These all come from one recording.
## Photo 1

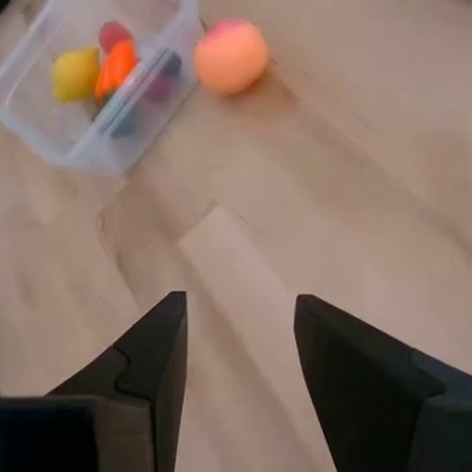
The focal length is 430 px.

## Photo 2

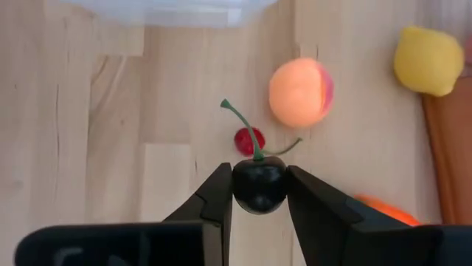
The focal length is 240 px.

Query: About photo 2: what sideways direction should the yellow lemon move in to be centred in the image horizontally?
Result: Left.
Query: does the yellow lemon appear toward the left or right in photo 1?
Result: Left.
